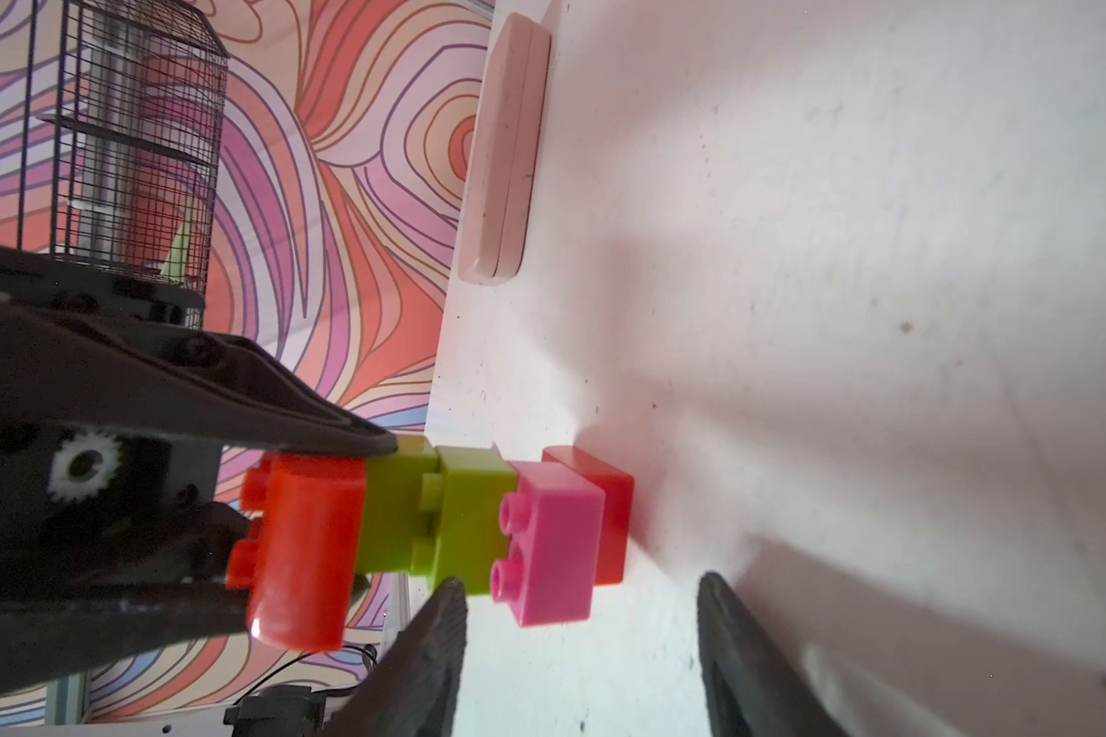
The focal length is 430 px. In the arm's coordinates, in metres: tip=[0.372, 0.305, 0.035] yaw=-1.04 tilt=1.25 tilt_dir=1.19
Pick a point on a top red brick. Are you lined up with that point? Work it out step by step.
Top red brick: at (301, 548)
Spot straight below the gripper: (697, 592)
Error right in the image ≈ -0.027 m
Error up in the image ≈ 0.009 m
Image right, in the arm's axes = (cos(yaw), sin(yaw)) = (cos(-1.04), sin(-1.04)) = (0.506, -0.862)
Image up, in the arm's axes = (-sin(yaw), cos(yaw)) = (0.862, 0.506)
Move = error right × image right + error up × image up = -0.027 × (0.506, -0.862) + 0.009 × (0.862, 0.506) = (-0.006, 0.028) m
Target = tip + move = (0.372, 0.305) + (-0.006, 0.028) = (0.366, 0.333) m
Length of the move = √((-0.006)² + 0.028²) = 0.029 m
Lined up (within 0.02 m)? 0.029 ≥ 0.02, so no
